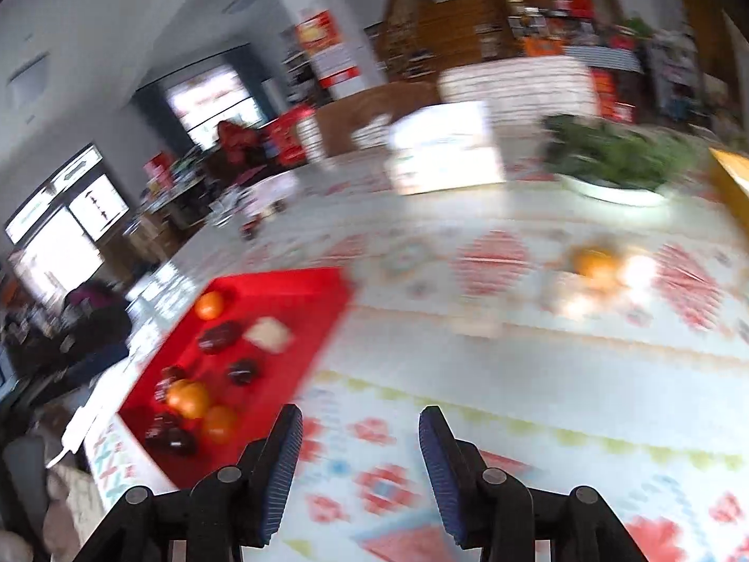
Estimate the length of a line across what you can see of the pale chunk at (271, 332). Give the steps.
Physical size ~ 3.0 cm
Edge pixels: (259, 347), (280, 321)
Size in pixels = sqrt((280 - 259)**2 + (347 - 321)**2) = 33 px
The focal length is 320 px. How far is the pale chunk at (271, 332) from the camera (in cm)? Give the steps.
Distance = focal length * physical size / size in pixels = 320 * 3.0 / 33 = 29.1 cm
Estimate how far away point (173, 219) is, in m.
3.65
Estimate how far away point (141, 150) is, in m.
3.74
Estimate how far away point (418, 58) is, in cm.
260.5
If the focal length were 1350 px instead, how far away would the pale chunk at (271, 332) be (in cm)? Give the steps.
Distance = focal length * physical size / size in pixels = 1350 * 3.0 / 33 = 122.7 cm
